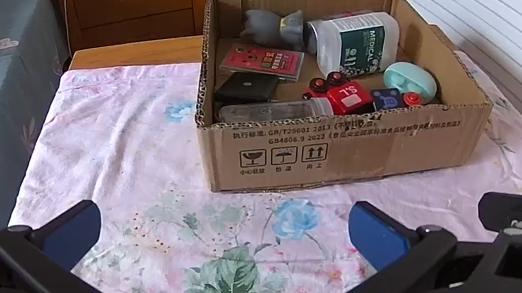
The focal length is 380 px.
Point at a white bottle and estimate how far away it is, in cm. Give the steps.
Location: (356, 45)
Endpoints: (353, 15), (363, 74)
Size in the image = sqrt((363 - 353)**2 + (74 - 15)**2) = 60 px
Real size ~ 6.4 cm
Depth = focal length * real size / size in the image = 380 * 6.4 / 60 = 40.5 cm
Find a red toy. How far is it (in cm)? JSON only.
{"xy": [347, 96], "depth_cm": 34.1}
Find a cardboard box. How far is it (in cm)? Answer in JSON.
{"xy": [321, 150], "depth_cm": 28.9}
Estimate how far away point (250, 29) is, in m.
0.44
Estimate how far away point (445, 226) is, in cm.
27.3
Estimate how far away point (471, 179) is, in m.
0.30
